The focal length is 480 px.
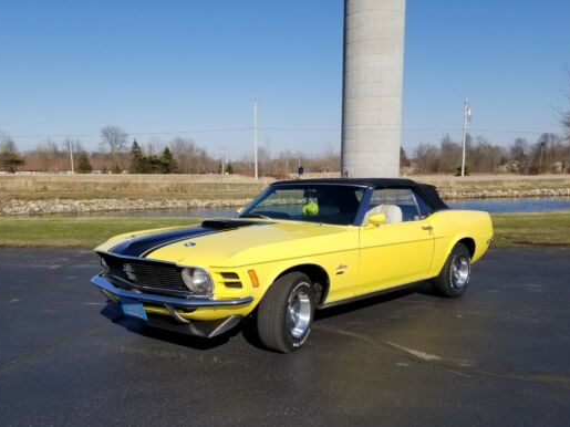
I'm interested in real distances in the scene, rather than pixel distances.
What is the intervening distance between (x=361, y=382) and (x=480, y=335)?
1.75 m

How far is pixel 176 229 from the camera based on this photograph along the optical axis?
4.99 meters

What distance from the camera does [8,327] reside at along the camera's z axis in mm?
4968

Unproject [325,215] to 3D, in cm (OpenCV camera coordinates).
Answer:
(44, 2, 521)

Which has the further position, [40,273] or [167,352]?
[40,273]

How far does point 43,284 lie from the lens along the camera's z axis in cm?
695

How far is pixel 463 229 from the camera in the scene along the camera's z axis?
21.2 feet

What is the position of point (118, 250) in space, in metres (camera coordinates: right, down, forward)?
(-1.53, 0.34, 4.35)

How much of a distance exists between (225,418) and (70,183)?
48.8 meters

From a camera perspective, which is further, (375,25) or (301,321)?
(375,25)

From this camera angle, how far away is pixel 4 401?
3.31 meters

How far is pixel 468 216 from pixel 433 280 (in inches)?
45.8

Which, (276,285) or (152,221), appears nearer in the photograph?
(276,285)

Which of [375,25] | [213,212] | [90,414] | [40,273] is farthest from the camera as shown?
[213,212]

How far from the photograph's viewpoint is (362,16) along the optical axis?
2176 cm

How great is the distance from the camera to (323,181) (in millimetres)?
5651

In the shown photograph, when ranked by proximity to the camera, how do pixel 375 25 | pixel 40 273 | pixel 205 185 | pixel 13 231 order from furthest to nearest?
pixel 205 185 > pixel 375 25 > pixel 13 231 > pixel 40 273

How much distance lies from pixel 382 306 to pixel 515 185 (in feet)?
172

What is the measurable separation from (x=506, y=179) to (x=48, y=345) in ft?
198

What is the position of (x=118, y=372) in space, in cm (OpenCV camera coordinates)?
(-136, 130, 386)

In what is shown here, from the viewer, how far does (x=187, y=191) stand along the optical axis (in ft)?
143

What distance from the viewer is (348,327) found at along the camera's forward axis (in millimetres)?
5033

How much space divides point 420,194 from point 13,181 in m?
49.1
